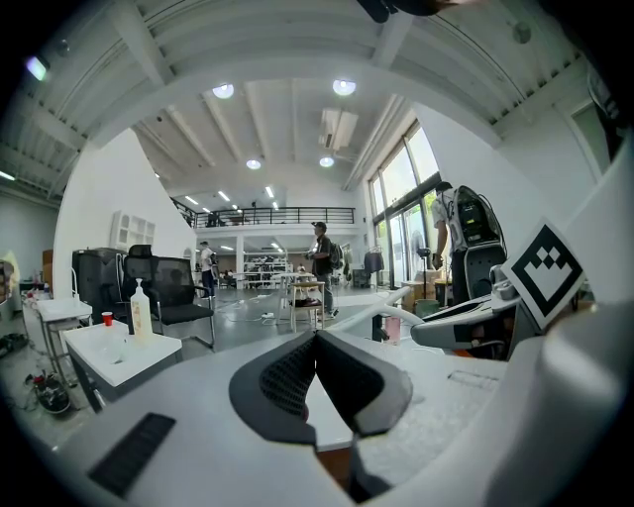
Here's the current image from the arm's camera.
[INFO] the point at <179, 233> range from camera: 11.0 feet
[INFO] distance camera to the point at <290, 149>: 17.2 feet
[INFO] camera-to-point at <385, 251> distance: 15.6 feet
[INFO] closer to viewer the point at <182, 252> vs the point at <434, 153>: The point at <434, 153>
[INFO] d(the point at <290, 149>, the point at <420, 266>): 20.1 feet
